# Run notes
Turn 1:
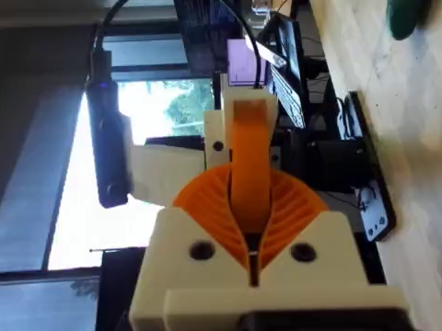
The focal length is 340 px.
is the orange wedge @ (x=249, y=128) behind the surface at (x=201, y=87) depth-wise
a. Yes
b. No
b
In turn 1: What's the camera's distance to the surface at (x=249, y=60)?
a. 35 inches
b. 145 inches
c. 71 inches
c
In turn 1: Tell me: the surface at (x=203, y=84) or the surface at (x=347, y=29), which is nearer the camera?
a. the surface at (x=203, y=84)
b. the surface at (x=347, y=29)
b
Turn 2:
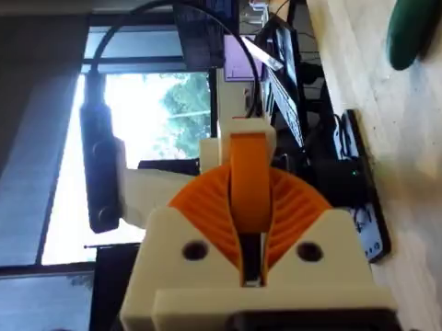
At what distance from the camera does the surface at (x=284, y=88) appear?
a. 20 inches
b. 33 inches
b
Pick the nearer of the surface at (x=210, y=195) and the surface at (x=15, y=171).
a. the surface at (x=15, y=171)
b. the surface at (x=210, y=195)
b
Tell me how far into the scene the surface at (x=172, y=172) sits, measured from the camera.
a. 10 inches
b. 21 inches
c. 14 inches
c
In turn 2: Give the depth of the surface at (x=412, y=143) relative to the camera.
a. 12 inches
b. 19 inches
a
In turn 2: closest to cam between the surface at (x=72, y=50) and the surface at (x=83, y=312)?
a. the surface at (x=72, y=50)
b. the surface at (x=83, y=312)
b
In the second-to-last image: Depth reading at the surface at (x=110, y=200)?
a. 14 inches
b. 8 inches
a
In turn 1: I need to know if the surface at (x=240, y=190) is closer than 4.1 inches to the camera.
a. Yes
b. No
b
